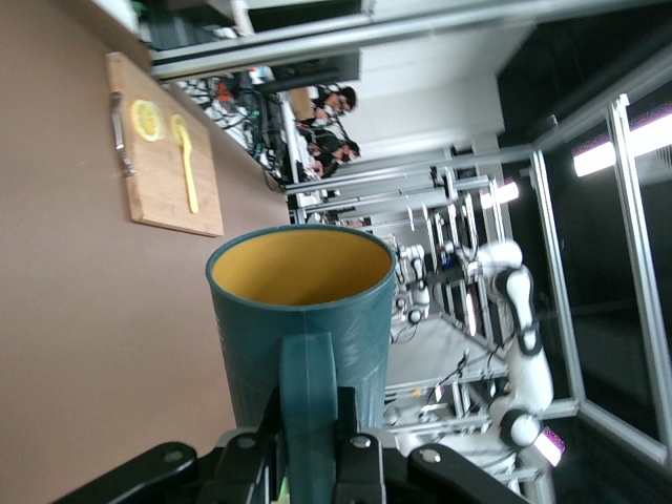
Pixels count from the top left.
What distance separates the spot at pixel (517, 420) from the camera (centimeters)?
It's 121.7 cm away.
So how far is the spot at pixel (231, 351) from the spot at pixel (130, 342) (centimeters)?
It comes to 42.3 cm.
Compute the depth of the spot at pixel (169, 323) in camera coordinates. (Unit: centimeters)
Approximately 61.5 cm.
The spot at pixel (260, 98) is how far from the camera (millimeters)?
About 1350 mm.
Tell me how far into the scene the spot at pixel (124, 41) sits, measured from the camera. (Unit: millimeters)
About 607 mm from the camera.
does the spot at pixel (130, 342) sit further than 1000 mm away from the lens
No.
